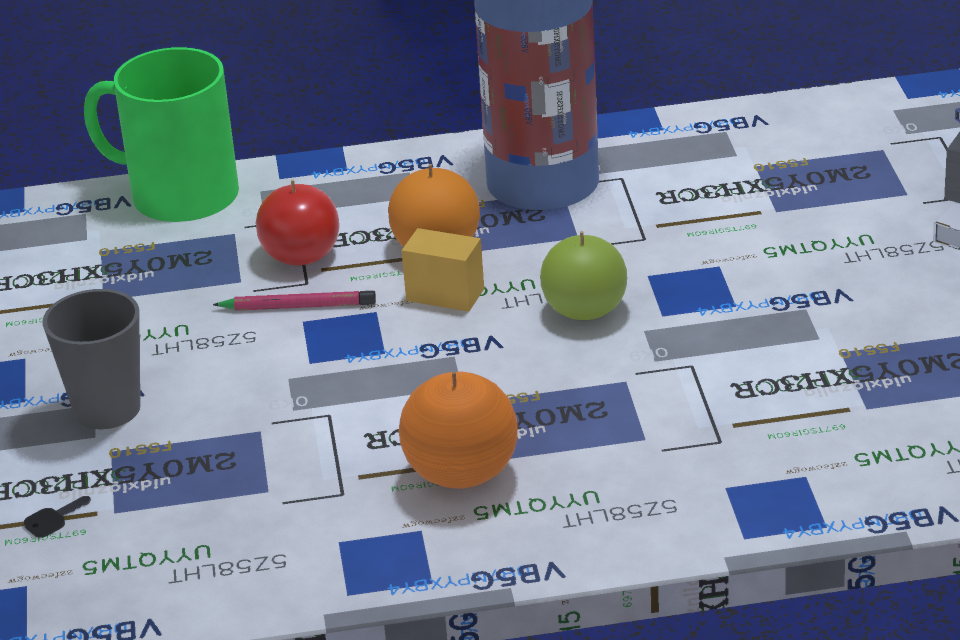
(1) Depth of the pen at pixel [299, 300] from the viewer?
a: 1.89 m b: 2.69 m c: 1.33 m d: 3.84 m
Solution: a
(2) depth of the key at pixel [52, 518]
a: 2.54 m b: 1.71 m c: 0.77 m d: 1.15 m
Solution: b
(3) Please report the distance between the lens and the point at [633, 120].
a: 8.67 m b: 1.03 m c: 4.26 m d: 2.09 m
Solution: d
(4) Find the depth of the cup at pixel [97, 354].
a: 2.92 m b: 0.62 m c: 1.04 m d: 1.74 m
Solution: d
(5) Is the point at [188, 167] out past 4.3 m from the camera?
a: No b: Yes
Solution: a
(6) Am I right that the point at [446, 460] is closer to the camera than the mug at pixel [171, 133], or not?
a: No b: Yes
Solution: b
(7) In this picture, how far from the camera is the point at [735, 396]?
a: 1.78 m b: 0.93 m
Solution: a
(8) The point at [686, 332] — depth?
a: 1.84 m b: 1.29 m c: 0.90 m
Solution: a
